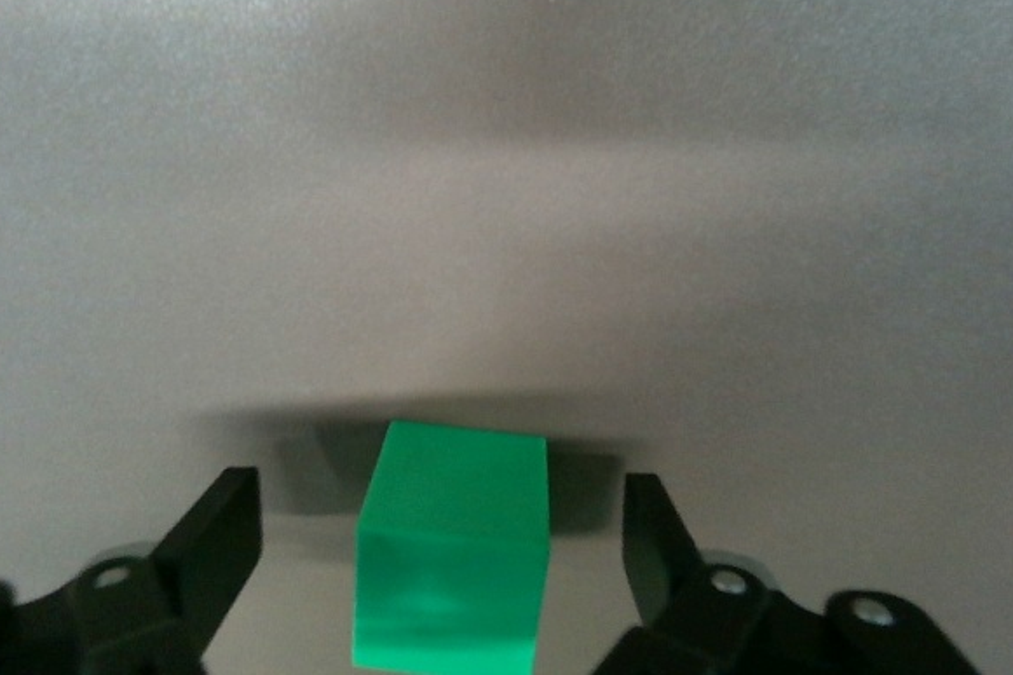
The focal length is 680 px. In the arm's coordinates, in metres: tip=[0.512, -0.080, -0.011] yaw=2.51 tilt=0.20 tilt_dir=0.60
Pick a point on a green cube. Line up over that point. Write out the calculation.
Green cube: at (454, 518)
Where the gripper would land: (442, 519)
Offset right in the image ≈ 0.008 m
Offset up in the image ≈ 0.025 m
Image right, in the arm's axes = (cos(yaw), sin(yaw)) = (cos(2.51), sin(2.51)) = (-0.807, 0.590)
Image up, in the arm's axes = (-sin(yaw), cos(yaw)) = (-0.590, -0.807)
Move = offset right × image right + offset up × image up = 0.008 × (-0.807, 0.590) + 0.025 × (-0.590, -0.807) = (-0.021, -0.015) m
Target = tip + move = (0.512, -0.080) + (-0.021, -0.015) = (0.491, -0.095) m
Distance to move = √((-0.021)² + (-0.015)²) = 0.026 m
Already lined up (within 0.02 m)? 0.026 ≥ 0.02, so no
